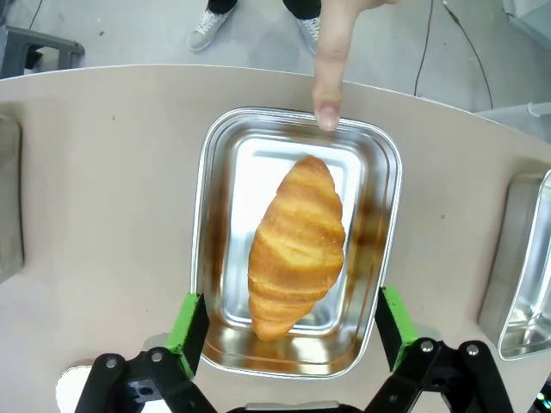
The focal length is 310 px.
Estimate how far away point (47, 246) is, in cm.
25.5
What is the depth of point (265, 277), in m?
0.21
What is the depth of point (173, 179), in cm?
24.3
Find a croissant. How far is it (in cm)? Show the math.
Pixel: (297, 246)
Edges: (253, 239), (343, 264)
Size in pixels = sqrt((343 - 253)^2 + (264 - 239)^2) = 93 px
Actual size ≈ 6.6 cm
Depth = focal length * actual size / size in pixels = 310 * 6.6 / 93 = 22.0 cm
